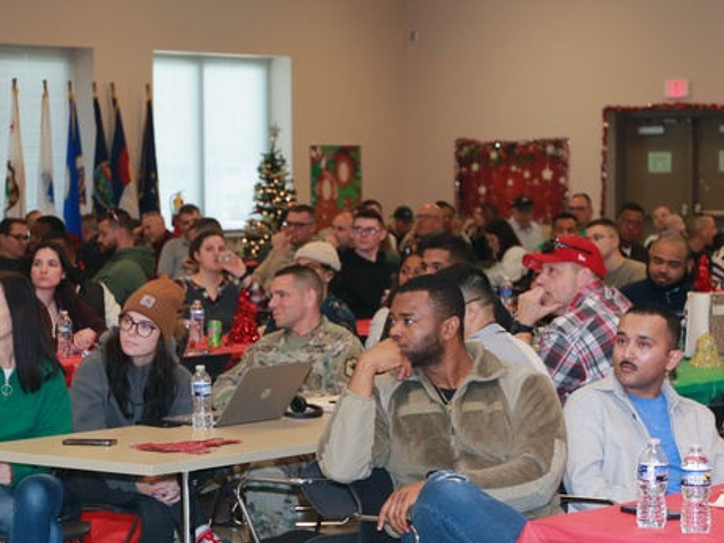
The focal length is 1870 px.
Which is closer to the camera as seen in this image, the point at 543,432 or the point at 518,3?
the point at 543,432

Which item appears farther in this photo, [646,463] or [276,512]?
[276,512]

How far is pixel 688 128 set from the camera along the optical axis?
59.9ft

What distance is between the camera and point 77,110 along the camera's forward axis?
1633cm

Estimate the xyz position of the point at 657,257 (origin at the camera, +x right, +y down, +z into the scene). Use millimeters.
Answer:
(1495, -70, 9583)

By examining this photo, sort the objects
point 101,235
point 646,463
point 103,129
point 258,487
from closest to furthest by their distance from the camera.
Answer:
point 646,463 → point 258,487 → point 101,235 → point 103,129

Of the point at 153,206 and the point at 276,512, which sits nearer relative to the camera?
the point at 276,512

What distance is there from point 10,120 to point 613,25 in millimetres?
6109

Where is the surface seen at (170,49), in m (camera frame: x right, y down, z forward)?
(-1.74, -2.01, 17.02)

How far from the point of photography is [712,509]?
4.40 meters

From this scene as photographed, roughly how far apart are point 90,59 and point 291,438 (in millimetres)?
11072

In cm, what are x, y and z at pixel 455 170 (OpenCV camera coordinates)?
(97, -104, 1950)

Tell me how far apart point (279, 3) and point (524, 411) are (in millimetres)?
13578

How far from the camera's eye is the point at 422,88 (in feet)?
64.6

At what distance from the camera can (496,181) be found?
63.0 ft

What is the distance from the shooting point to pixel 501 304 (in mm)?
7381

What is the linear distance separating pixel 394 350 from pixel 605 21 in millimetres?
13986

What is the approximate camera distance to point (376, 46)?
19.4 meters

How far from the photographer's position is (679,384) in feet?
24.3

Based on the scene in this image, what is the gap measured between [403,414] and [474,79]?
14.6 m

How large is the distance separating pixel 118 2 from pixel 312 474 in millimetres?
11020

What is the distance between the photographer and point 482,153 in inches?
759

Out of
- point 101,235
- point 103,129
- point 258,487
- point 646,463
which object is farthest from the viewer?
point 103,129
